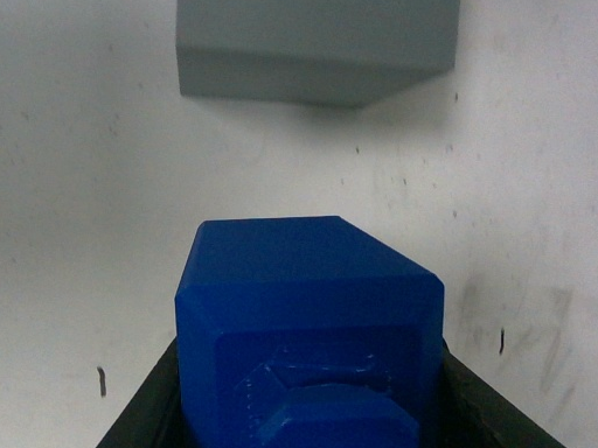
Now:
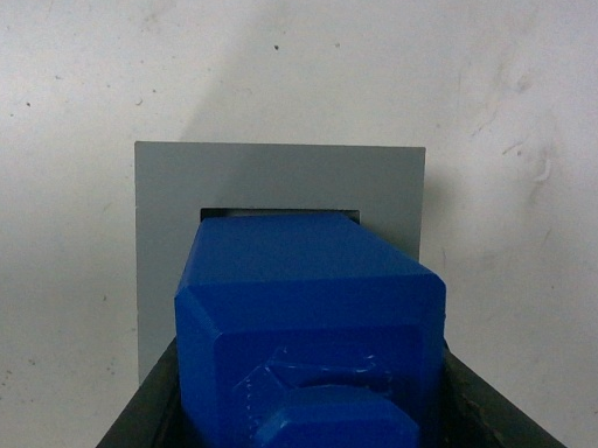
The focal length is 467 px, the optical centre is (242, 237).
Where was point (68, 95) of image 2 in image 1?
out of view
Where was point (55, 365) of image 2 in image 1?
[52, 119]
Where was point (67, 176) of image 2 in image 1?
out of view
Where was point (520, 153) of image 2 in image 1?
out of view
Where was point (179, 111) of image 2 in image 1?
out of view
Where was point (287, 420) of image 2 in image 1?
on the gripper
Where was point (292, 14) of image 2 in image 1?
out of view
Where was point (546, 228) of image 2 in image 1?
[553, 12]
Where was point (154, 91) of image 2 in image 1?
out of view
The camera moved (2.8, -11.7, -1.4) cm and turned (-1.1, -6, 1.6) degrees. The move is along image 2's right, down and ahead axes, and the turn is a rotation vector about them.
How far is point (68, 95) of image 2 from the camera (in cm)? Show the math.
In image 1: out of view, so can't triangulate
Depth ≈ 21.3 cm
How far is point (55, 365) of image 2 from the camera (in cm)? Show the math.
In image 1: (52, 119)
Lens distortion: small
Corrected for the turn = (52, 119) rotated by (1.1, 6, -1.6) degrees = (103, 118)
Disparity in y = 118 − 365 = -247 px
Pixels from centre = 118 − 237 = -119 px
Depth = (focal length × move down − pixels from centre × move ahead) ÷ disparity = (467 × (-11.7) − (-119) × (-1.4)) ÷ (-247) = (-5463.9 − 166.6) ÷ (-247) = -5630.5 ÷ (-247) = 22.8 cm
